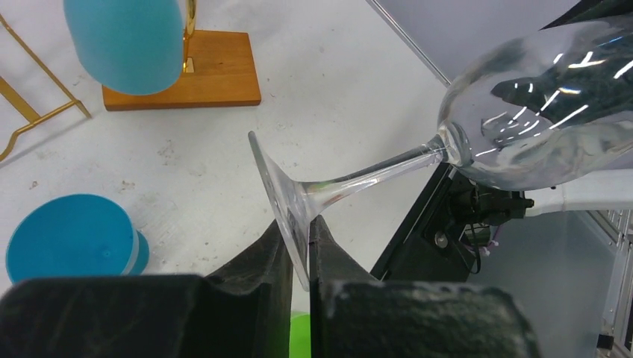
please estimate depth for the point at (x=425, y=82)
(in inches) 27.0 in
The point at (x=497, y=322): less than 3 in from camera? Yep
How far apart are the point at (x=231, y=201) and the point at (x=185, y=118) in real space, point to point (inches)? 5.5 in
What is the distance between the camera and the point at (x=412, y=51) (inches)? 27.4 in
